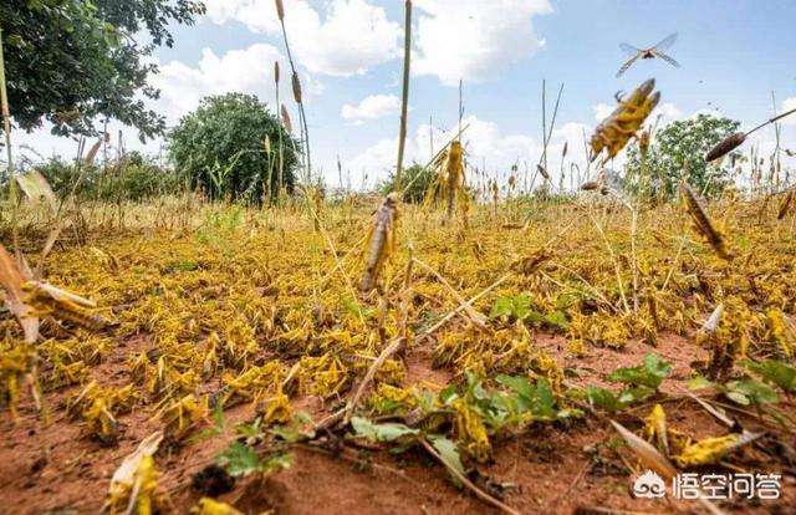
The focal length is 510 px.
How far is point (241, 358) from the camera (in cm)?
50.4
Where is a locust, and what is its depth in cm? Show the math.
Pixel: (381, 240)
Opposite edges: (367, 290), (393, 192)
Size in pixels = sqrt((393 - 367)^2 + (290 - 192)^2) = 101 px
True size: about 6.4 cm
Depth = focal length * true size / size in pixels = 510 * 6.4 / 101 = 32.3 cm
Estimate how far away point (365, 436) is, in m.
0.332
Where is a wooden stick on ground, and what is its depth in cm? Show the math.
Pixel: (371, 376)
Opposite edges: (343, 423), (397, 338)
Size in pixels = sqrt((397 - 343)^2 + (423 - 338)^2) = 101 px
True size: about 7.3 cm
Depth = focal length * true size / size in pixels = 510 * 7.3 / 101 = 36.9 cm
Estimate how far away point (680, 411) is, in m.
0.375
